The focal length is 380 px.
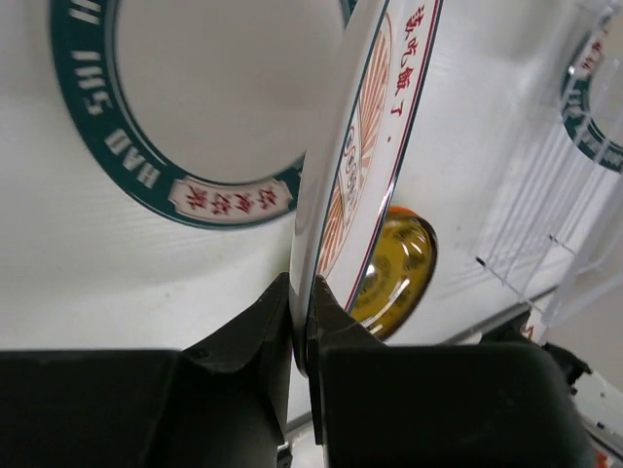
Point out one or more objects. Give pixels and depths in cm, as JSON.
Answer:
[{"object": "teal-rimmed plate", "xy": [146, 171], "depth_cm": 18.8}]

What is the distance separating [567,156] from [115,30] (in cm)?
58.6

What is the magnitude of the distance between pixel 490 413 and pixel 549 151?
1.840 ft

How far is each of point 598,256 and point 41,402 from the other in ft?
3.396

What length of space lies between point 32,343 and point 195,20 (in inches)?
7.39

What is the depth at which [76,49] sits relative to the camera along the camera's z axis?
15.2 cm

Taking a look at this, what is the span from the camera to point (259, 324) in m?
0.092

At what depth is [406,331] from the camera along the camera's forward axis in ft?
1.602

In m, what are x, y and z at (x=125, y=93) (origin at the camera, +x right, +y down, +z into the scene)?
(-0.085, -0.065, 0.169)

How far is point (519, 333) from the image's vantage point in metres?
0.735

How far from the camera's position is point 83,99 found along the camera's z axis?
0.161 meters

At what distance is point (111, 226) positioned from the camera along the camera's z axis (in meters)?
0.200

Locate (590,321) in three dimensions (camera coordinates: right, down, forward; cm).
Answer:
(64.7, 19.1, 88.2)

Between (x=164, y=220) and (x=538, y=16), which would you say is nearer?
(x=164, y=220)

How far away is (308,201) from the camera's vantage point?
0.112 meters

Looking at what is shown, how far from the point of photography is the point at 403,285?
36.9 cm

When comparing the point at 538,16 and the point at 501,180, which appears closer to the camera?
the point at 538,16

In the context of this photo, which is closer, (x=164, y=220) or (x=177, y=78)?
(x=177, y=78)
